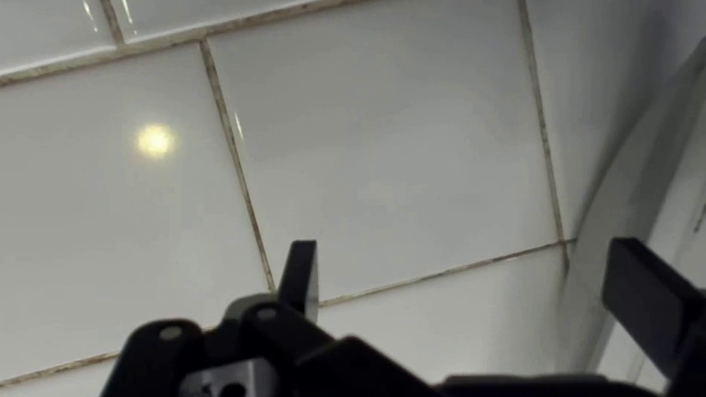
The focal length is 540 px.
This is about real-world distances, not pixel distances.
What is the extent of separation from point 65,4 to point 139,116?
0.043 m

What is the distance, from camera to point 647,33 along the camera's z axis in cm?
19.5

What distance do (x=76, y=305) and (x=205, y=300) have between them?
4.7 centimetres

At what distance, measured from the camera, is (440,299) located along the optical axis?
21.1cm

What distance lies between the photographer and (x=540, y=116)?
0.199 m

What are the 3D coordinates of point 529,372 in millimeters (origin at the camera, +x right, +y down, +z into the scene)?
(72, 71, 220)

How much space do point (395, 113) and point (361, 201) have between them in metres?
0.035

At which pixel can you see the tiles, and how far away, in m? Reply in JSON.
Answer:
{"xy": [387, 135], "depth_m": 0.197}

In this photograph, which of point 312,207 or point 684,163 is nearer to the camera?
point 684,163

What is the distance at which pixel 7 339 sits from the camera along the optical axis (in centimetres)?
20.5

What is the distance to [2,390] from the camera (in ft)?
0.686

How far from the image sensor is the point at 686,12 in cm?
19.4

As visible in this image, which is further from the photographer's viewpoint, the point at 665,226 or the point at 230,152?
the point at 230,152

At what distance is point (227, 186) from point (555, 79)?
0.126 metres

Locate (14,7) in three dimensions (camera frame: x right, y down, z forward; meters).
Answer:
(-0.112, -0.063, 0.180)

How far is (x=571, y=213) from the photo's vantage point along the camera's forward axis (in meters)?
0.207

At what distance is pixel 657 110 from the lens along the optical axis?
0.654ft

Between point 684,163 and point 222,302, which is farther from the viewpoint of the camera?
point 222,302
